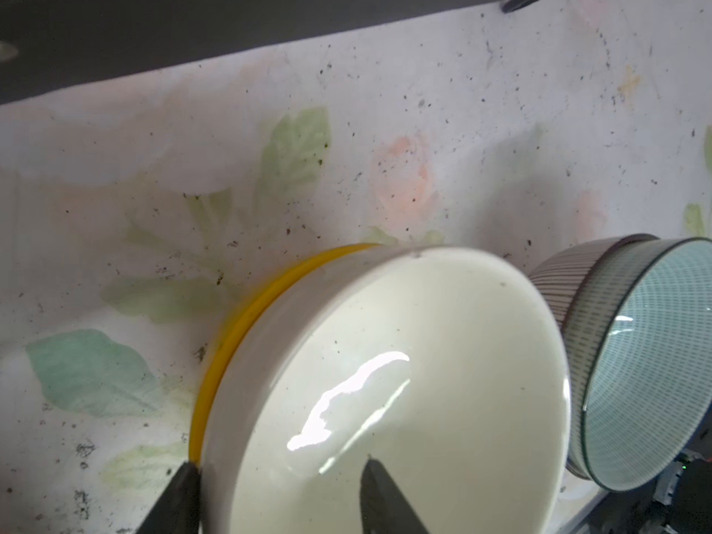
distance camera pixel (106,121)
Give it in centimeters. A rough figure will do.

Approximately 12 centimeters.

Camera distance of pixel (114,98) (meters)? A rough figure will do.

Approximately 0.12 meters.

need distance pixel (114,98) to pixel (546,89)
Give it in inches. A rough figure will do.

Approximately 9 inches.

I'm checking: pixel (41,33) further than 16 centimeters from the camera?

No.

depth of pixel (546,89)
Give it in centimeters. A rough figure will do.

Approximately 25 centimeters.

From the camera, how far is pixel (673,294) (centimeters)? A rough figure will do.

Approximately 23 centimeters.

